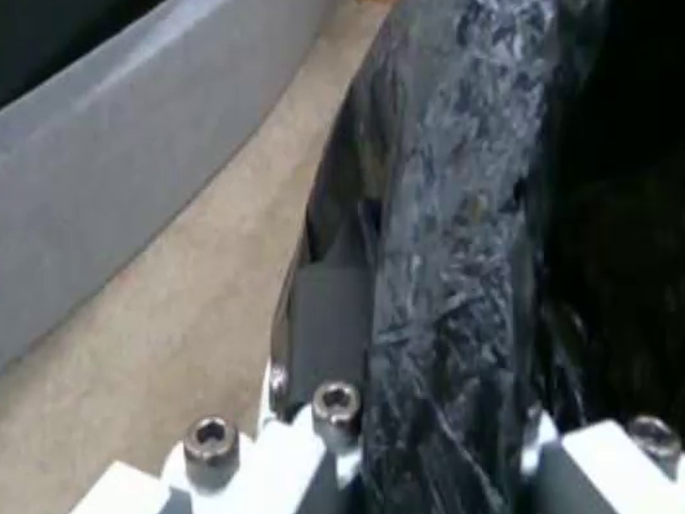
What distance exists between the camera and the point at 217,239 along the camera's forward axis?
0.755m

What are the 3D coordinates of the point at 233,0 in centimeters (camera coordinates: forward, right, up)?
(76.2, -13.2, 23.3)

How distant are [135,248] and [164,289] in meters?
0.057

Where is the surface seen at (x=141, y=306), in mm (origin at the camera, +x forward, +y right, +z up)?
(689, -220, -41)

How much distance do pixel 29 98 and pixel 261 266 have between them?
0.276 m

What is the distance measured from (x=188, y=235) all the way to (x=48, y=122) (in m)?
0.205

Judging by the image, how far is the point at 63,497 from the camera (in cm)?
55.6

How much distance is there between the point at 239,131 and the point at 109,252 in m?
0.222

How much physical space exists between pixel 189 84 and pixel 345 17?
0.420 metres

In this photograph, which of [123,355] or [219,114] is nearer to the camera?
[123,355]

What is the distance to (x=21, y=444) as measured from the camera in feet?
1.914

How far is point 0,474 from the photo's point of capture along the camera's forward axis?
0.565 m

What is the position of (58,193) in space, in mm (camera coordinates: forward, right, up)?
(618, -280, 48)

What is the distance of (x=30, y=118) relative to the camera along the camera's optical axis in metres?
0.583

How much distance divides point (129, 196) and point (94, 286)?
8.3cm

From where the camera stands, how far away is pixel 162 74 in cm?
68.8

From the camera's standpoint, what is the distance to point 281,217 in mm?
780

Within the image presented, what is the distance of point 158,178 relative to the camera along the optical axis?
72.8 centimetres

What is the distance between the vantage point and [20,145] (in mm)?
568
